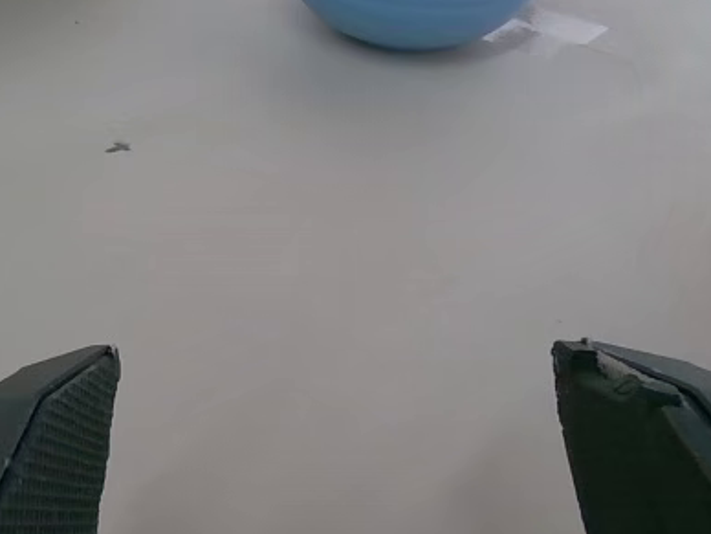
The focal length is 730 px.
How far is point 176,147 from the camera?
0.261 meters

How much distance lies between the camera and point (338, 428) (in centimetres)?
17.1

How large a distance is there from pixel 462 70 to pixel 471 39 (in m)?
0.014

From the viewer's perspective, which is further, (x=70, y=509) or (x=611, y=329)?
(x=611, y=329)

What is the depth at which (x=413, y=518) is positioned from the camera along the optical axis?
14.6 centimetres

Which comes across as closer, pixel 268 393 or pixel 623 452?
pixel 623 452

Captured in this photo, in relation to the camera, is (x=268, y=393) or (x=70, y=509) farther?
(x=268, y=393)

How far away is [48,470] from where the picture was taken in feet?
0.232

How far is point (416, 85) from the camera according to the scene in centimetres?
31.8

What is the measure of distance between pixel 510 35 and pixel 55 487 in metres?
0.339

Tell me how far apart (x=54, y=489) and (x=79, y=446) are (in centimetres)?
1.1

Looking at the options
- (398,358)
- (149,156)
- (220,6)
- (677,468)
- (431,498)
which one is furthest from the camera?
(220,6)

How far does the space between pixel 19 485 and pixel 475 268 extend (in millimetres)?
181

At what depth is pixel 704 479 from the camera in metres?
0.069

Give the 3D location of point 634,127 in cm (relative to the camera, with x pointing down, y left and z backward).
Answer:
(-5.7, -11.3, -31.0)

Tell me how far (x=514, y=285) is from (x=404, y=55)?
15.3 cm

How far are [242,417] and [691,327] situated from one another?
5.32 inches

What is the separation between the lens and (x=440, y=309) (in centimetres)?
21.4

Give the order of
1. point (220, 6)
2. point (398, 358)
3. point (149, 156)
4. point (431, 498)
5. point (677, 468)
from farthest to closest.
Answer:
point (220, 6) > point (149, 156) > point (398, 358) > point (431, 498) > point (677, 468)

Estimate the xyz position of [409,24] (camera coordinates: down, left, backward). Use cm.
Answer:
(-9.9, -2.2, -30.4)

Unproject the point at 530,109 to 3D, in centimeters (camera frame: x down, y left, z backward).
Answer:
(-6.5, -7.2, -31.2)

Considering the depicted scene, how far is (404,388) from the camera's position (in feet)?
0.610

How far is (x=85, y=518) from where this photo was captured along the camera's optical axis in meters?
0.083
